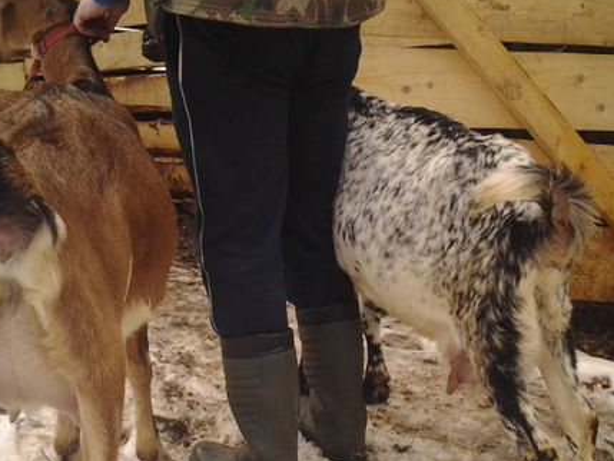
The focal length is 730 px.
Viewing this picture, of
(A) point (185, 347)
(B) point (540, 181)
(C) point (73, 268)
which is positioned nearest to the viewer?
(C) point (73, 268)

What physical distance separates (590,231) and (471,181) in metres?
0.40

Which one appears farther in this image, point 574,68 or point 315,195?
point 574,68

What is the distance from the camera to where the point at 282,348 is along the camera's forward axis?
236 centimetres

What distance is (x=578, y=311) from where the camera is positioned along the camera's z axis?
174 inches

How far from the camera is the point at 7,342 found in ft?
5.61

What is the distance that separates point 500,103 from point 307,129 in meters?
2.18

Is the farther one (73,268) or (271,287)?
(271,287)

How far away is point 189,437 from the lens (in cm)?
284

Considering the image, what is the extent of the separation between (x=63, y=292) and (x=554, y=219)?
136cm

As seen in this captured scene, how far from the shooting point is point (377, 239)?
2518 mm

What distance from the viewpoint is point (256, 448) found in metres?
2.41

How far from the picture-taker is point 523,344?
7.07 feet

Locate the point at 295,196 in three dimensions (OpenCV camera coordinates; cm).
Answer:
(-4, -12, 263)

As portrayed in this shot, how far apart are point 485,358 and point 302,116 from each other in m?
0.97

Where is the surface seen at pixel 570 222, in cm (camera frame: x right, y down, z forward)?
(76, -2, 212)

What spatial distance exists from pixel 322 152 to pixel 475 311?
76cm

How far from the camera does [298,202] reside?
2.64 meters

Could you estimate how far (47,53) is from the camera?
9.68ft

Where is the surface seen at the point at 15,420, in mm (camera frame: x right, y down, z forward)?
(-986, 640, 2429)

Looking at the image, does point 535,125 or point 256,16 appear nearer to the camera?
point 256,16

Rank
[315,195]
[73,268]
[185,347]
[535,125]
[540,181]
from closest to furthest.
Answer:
[73,268] → [540,181] → [315,195] → [185,347] → [535,125]

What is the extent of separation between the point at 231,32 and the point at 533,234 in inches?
40.9
